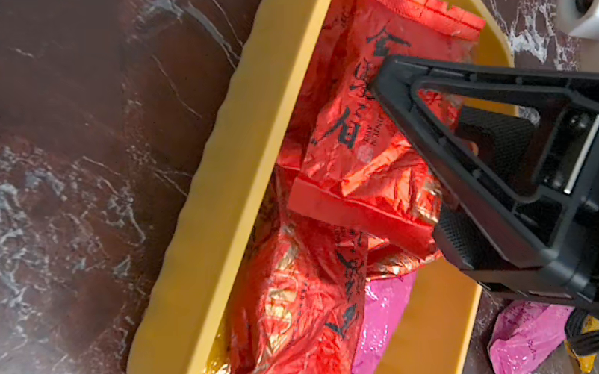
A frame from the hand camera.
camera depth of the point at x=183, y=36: 9 inches
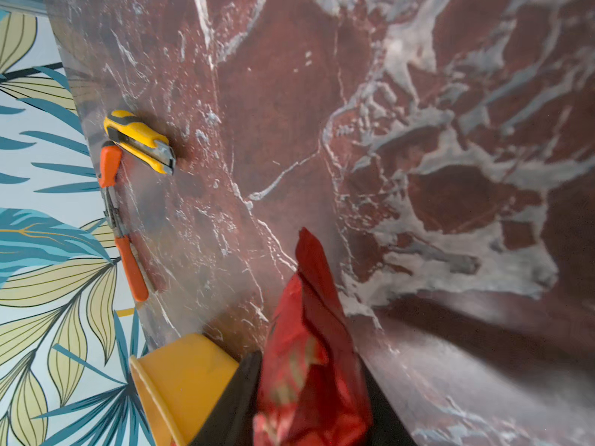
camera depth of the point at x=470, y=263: 3 inches
